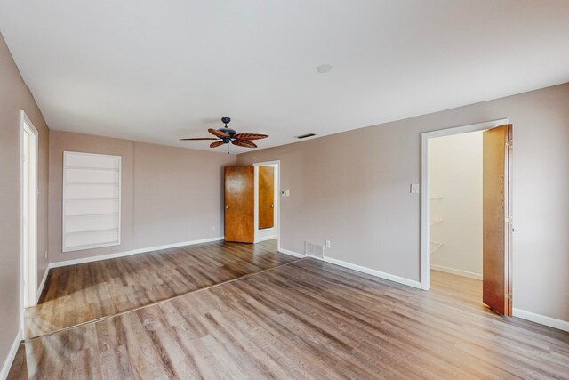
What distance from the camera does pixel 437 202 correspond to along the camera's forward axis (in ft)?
13.9

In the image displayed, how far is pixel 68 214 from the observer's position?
428cm

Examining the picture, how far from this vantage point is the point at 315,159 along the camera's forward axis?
15.2ft

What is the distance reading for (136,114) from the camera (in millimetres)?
3248

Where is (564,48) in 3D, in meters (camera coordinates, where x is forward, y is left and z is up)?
(1.75, -2.12, 1.07)

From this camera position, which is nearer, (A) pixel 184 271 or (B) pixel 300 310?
(B) pixel 300 310

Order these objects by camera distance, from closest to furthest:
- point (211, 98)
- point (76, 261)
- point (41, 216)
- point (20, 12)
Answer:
1. point (20, 12)
2. point (211, 98)
3. point (41, 216)
4. point (76, 261)

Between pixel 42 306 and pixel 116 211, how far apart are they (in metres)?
2.28

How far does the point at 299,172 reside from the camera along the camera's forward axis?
492 centimetres

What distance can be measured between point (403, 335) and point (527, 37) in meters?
2.59

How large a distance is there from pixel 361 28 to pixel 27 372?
3.47m

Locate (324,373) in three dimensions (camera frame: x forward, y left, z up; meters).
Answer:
(1.76, -0.30, -1.39)

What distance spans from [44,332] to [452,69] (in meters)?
4.57

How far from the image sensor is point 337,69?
204 cm

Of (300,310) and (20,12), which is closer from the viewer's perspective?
(20,12)

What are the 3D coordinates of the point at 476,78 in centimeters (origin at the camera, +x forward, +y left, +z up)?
(222, -183, 106)

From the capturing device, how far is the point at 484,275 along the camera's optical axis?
2889 mm

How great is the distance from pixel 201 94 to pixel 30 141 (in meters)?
2.21

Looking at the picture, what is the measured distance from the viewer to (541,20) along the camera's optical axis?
1.45 meters

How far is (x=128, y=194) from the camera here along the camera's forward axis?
488 centimetres

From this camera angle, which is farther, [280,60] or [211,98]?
[211,98]

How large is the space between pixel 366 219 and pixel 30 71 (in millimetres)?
4313

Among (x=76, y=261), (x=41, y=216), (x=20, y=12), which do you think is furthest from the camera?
(x=76, y=261)
